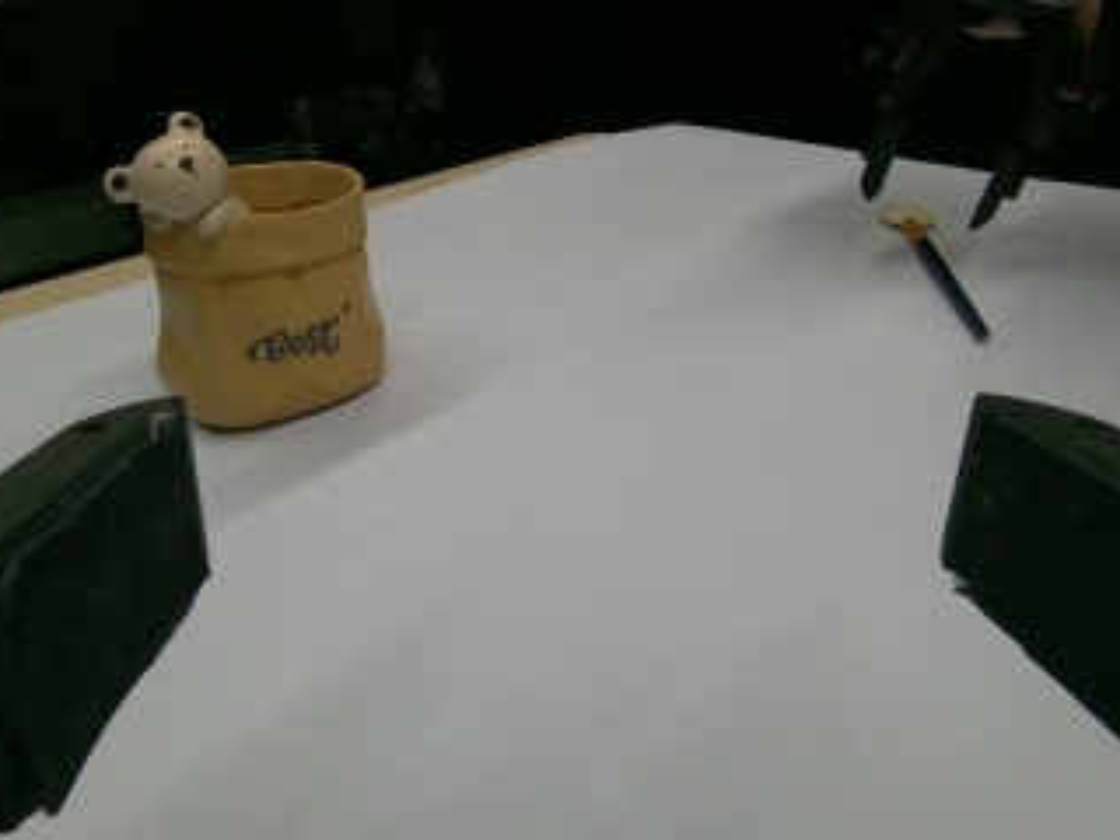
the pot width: 7 cm.
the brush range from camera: 37 cm.
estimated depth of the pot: 25 cm.
